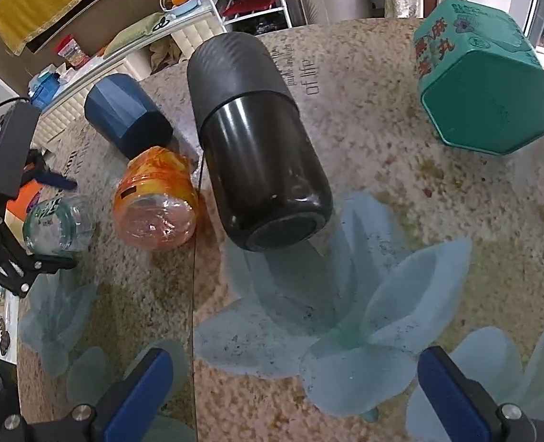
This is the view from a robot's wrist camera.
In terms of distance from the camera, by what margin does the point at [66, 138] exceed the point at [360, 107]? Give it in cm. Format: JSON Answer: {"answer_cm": 16.8}
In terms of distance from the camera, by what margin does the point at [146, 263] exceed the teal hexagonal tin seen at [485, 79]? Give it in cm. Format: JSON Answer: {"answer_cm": 10.6}
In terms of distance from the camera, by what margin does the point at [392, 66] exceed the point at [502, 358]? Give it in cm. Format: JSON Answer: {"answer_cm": 12.1}
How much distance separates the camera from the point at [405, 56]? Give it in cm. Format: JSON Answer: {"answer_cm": 25.4}
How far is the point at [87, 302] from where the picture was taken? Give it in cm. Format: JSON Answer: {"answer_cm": 24.4}
